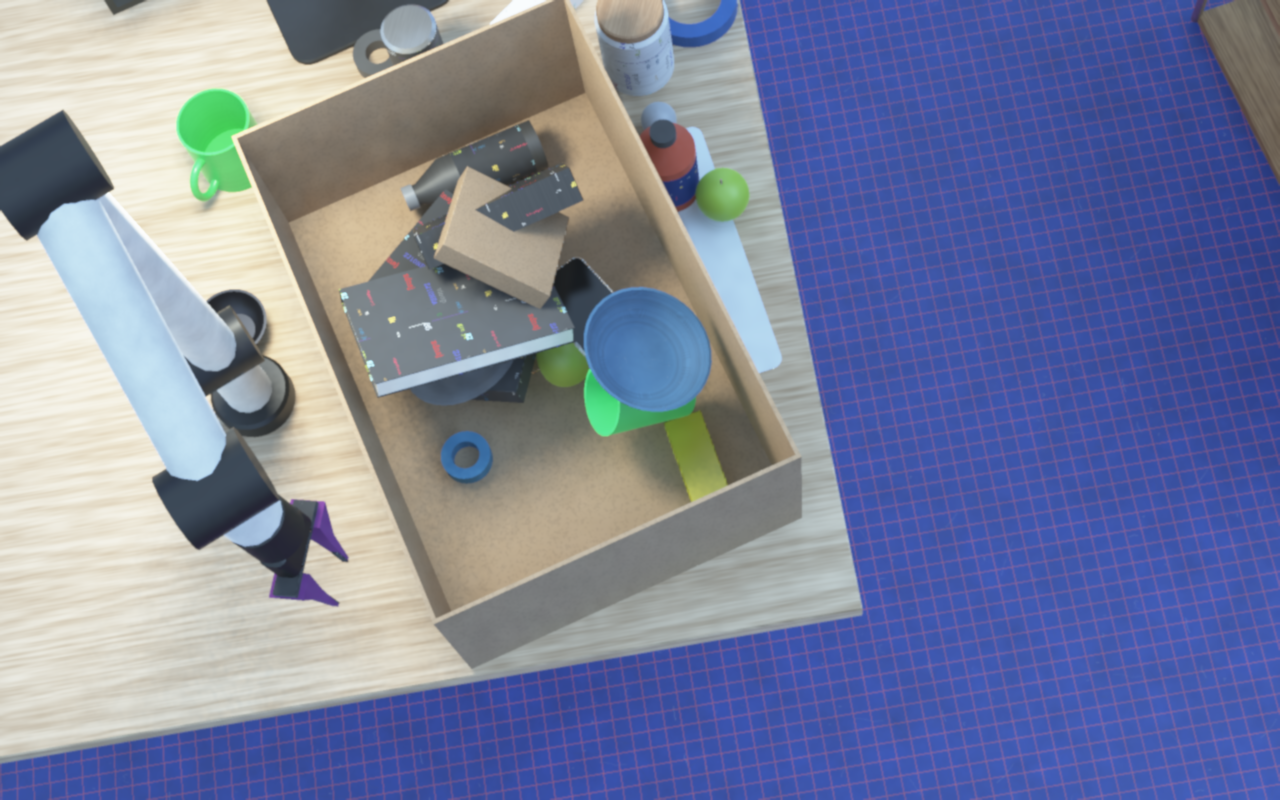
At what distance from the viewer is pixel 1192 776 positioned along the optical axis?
272.1 centimetres

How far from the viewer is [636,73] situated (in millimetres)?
2189

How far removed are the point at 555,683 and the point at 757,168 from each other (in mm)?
1000

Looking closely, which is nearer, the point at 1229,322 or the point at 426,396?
the point at 426,396

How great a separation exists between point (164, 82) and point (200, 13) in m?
0.104

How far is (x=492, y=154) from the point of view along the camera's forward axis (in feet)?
7.099

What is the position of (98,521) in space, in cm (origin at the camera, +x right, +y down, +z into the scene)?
(-62.0, 13.9, 212.0)

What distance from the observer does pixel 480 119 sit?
2202 mm

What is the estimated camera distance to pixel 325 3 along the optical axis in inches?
91.23

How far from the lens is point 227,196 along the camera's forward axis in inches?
88.50

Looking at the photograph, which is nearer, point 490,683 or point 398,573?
point 398,573

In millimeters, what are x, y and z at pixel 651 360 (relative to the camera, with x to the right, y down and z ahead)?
(12, -43, 1993)

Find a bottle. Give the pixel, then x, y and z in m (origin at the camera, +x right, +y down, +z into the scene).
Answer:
[673,160], at (0.038, -0.270, 2.089)

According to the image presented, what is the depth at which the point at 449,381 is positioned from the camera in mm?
2083

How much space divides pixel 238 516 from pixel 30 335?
33.01 inches

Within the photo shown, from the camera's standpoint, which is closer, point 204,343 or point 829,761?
point 204,343

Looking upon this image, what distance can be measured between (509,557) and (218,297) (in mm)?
472

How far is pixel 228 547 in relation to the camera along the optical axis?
6.876 ft

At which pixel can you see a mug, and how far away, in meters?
[213,134], 2.265 meters
